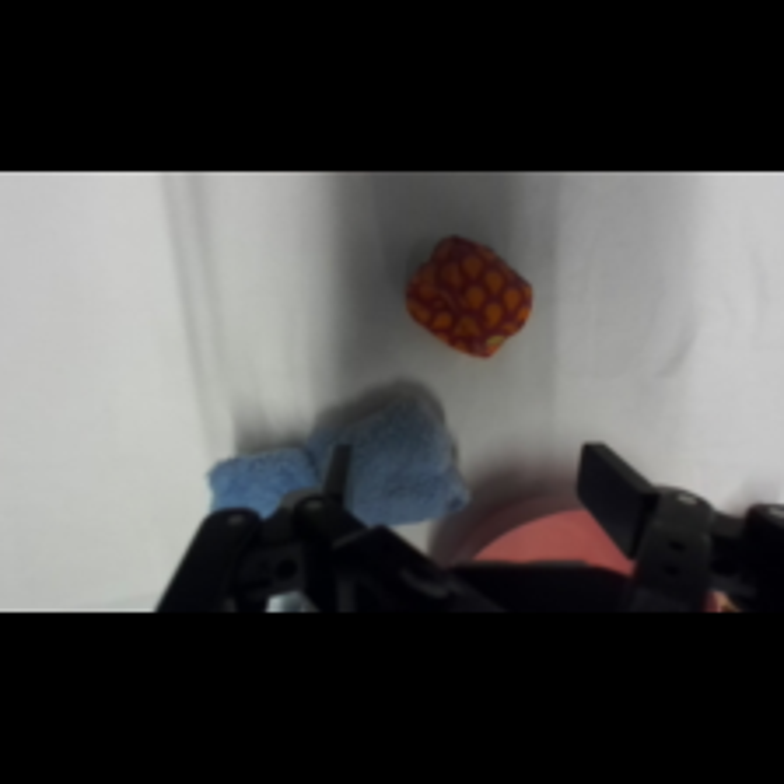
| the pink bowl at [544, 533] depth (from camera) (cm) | 31.2 |
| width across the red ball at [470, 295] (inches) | 2.5 |
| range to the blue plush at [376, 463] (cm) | 25.4 |
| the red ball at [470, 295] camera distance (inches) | 9.1 |
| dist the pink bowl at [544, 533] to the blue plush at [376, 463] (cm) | 14.8 |
